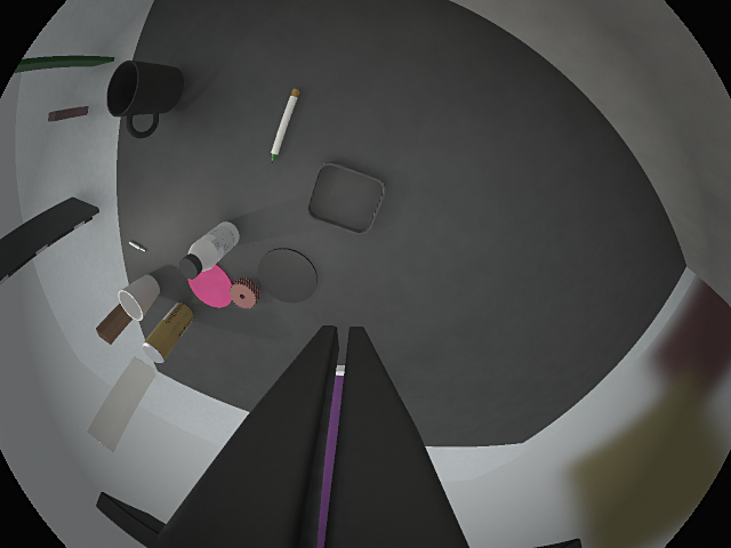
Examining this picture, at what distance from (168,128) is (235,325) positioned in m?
0.386

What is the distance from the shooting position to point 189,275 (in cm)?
26.3

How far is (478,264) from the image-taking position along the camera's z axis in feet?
1.215

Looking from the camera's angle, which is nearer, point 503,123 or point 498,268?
point 503,123

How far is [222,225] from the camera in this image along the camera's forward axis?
329mm

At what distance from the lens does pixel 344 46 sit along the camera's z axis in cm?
21.9

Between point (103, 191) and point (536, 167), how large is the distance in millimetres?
2255

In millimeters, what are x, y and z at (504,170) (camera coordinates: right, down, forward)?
(193, -144, 294)

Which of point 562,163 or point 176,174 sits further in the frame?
point 176,174

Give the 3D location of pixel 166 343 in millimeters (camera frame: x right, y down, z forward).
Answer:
(-365, 127, 349)

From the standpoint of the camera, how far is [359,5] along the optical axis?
0.608 feet

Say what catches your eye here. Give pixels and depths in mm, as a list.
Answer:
- pen (284, 122): 264 mm
- mug (151, 99): 186 mm
- gear (244, 292): 387 mm
- can (168, 332): 363 mm
- coaster (213, 287): 402 mm
- tray (345, 198): 322 mm

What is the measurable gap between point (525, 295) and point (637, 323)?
0.591 m

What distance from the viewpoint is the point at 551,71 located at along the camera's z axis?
20.5cm

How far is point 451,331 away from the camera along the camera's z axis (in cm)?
44.4

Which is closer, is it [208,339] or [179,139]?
[179,139]

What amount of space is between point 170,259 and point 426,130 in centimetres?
48.3

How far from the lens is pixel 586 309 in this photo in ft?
1.375
